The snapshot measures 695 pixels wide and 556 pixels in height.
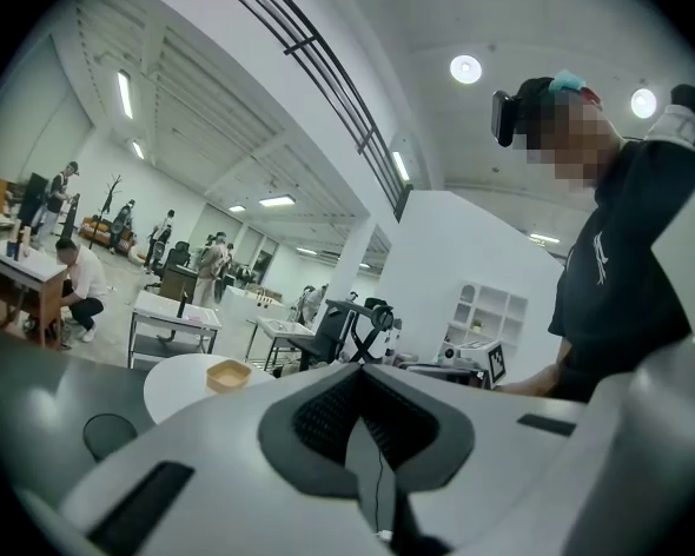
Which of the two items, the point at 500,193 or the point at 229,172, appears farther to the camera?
the point at 500,193

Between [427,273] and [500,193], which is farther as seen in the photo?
[500,193]

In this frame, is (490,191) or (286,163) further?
(490,191)

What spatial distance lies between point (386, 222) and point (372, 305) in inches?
56.71

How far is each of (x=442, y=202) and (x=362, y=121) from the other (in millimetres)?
1996

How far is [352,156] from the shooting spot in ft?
6.30

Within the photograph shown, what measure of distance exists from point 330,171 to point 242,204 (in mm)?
3925

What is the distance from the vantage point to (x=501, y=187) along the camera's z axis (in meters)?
4.00

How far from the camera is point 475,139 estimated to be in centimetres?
304.4

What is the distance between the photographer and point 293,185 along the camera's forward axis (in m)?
2.98

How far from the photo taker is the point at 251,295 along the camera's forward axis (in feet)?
13.34

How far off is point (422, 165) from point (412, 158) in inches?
27.54

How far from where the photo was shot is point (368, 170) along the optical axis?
2.20 metres

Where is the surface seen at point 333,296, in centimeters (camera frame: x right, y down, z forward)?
(-18.7, 25.0, 242.7)

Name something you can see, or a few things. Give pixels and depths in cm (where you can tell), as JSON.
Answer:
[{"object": "container", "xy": [229, 377], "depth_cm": 54.9}, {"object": "bin", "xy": [108, 435]}]

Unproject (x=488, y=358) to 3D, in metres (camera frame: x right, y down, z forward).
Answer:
(0.213, 0.124, 0.211)

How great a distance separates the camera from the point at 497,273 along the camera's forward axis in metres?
2.11

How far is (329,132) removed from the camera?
1567 millimetres
